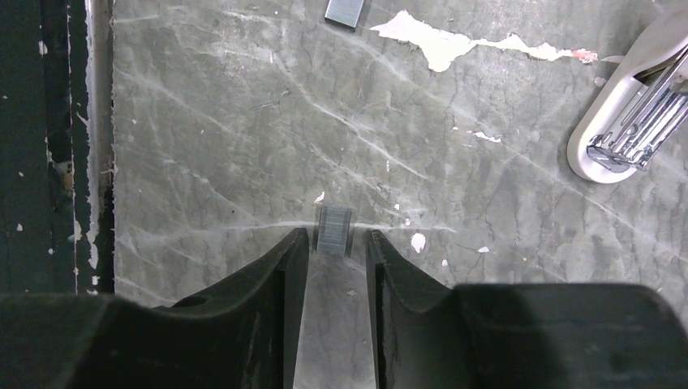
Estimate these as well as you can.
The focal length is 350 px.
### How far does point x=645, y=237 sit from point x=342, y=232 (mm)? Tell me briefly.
Straight line: 131 millimetres.

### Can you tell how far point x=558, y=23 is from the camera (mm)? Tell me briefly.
134 millimetres or so.

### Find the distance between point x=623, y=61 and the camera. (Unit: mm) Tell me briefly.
About 134 millimetres.

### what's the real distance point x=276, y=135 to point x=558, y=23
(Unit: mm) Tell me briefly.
About 119 millimetres, straight-line.

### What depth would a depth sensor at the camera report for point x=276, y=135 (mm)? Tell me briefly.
145 millimetres from the camera.

